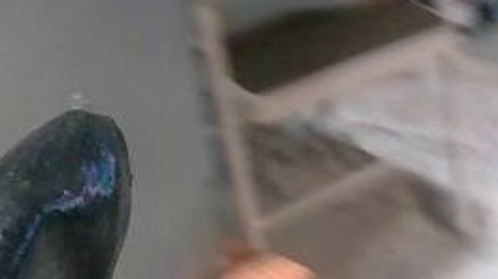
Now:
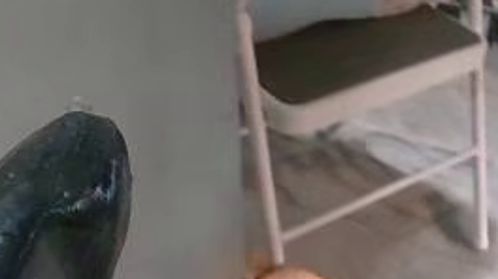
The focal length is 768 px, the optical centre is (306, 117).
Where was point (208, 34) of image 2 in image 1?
[161, 25]
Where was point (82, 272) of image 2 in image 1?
on the gripper
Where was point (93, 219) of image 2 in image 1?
on the gripper
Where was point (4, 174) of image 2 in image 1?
on the gripper
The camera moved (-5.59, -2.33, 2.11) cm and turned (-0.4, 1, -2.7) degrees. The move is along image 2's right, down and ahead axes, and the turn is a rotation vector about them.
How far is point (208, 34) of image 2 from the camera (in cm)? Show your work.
In image 1: (161, 25)
Lens distortion: small
Corrected for the turn = (161, 25) rotated by (0.4, -1, 2.7) degrees = (152, 12)
Shift in x = 152 - 208 = -56 px
Pixels from centre = 152 - 306 = -154 px
Depth = (focal length * move right - pixels from centre * move ahead) / shift = (768 * (-5.59) - (-154) * 2.11) / (-56) = (-4293.12 - (-324.94)) / (-56) = -3968.18 / (-56) = 70.9 cm
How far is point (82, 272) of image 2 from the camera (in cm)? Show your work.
In image 1: it moves with the camera, so can't triangulate
Estimated depth ≈ 8.1 cm
